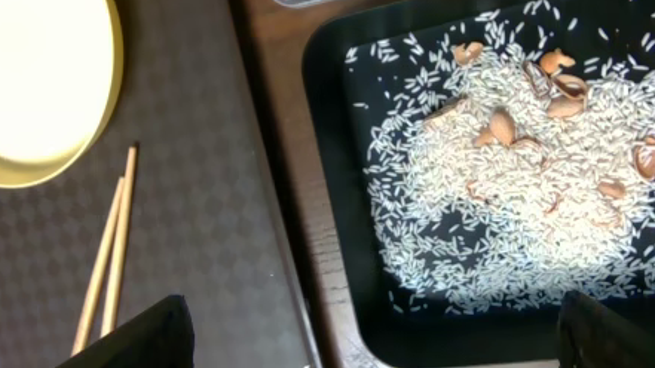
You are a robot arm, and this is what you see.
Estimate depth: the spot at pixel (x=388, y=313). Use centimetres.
29.3 centimetres.
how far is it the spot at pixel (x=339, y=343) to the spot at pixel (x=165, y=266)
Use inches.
5.1 inches.
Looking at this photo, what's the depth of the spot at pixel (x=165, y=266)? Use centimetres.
33.9 centimetres.
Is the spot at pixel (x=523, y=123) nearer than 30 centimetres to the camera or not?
Yep.
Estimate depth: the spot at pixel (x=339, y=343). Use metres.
0.311 metres.
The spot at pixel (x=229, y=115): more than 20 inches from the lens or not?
Nope.
